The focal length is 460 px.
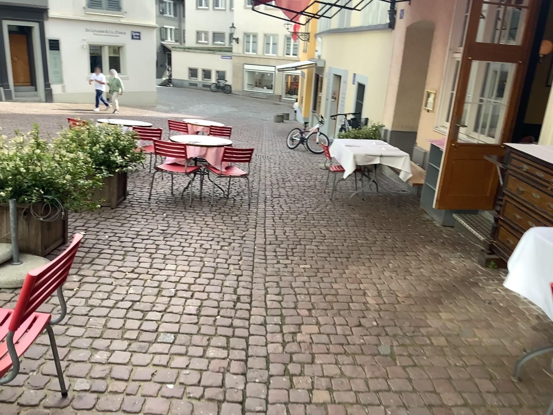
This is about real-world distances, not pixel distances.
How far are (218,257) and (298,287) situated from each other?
2.78ft

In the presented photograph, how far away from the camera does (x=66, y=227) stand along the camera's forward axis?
3.80 metres

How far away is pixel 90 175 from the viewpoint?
402cm

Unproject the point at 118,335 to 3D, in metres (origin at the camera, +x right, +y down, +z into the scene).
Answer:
(-0.84, 0.70, 2.52)

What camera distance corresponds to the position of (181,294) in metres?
3.12

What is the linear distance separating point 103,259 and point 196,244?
0.86 m

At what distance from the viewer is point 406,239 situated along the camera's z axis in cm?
468

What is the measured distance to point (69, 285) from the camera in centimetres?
302

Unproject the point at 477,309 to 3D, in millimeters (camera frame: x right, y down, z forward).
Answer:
(1405, 692, 3148)

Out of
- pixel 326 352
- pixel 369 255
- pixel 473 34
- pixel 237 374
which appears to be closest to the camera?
pixel 237 374

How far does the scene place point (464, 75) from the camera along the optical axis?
4609 millimetres

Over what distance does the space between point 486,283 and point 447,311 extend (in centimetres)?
77

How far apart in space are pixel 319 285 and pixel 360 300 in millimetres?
360

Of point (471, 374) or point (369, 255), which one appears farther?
point (369, 255)

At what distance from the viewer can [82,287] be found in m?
3.03

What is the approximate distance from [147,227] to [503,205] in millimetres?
3223

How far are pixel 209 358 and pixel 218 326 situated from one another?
352 millimetres

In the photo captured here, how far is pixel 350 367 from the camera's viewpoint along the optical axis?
7.82 ft

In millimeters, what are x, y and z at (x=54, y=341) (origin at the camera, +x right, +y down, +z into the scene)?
(-943, 579, 1993)

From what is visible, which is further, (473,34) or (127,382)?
(473,34)

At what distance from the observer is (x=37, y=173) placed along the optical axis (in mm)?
3379

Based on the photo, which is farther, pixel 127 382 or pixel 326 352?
pixel 326 352

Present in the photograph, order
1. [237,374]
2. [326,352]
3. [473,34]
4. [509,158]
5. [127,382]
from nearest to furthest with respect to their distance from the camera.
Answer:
[127,382]
[237,374]
[326,352]
[509,158]
[473,34]
